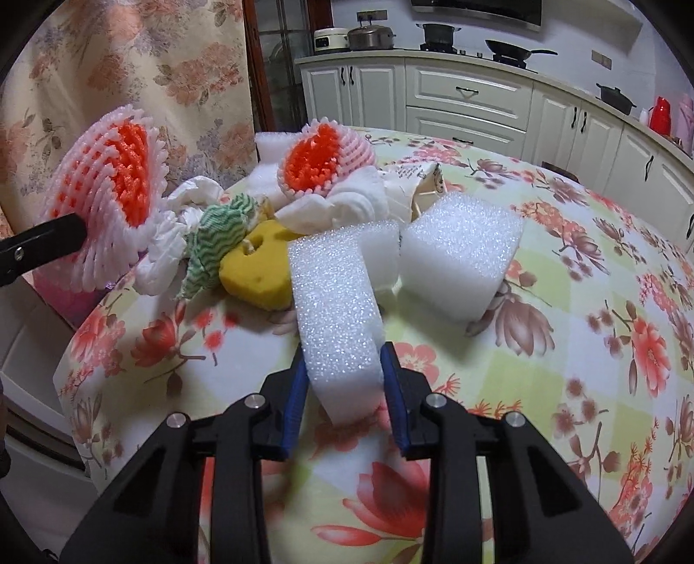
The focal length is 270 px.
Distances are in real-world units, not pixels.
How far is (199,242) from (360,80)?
68.11 inches

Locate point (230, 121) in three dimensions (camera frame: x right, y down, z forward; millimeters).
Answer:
(-279, -395, 514)

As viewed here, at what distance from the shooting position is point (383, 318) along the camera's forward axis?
0.557 ft

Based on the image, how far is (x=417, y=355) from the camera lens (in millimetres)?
150

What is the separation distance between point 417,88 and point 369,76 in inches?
12.46

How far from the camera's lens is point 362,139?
0.672 ft

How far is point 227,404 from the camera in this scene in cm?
14.0

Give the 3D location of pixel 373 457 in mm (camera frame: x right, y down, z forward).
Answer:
(14, 87, 115)

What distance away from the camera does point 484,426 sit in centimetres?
6.7

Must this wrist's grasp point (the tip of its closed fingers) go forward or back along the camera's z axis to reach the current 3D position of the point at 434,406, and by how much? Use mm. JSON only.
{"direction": "back", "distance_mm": 57}

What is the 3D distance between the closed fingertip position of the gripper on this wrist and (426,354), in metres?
0.051

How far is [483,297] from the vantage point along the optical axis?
5.14 inches

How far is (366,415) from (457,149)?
39.7 centimetres

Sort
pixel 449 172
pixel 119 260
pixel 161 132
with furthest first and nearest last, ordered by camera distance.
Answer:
pixel 161 132 → pixel 449 172 → pixel 119 260

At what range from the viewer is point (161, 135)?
0.357m

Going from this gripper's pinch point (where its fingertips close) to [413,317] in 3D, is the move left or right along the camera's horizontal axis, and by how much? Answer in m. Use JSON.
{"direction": "right", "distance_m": 0.043}

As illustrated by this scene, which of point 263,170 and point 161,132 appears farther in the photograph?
point 161,132

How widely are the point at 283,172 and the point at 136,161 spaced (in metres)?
0.115

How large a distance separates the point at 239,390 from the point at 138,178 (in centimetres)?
13.1

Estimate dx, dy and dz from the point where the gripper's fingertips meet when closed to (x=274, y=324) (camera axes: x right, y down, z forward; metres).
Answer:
(-0.049, -0.010, 0.046)

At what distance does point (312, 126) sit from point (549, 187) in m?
0.327

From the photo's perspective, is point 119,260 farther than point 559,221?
No

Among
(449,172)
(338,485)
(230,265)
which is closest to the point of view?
(338,485)

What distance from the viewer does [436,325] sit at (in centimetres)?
16.2

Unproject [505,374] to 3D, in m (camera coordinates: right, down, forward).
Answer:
(0.095, 0.053, 0.133)

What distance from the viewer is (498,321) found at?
157 mm

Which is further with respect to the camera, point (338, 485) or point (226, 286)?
point (226, 286)
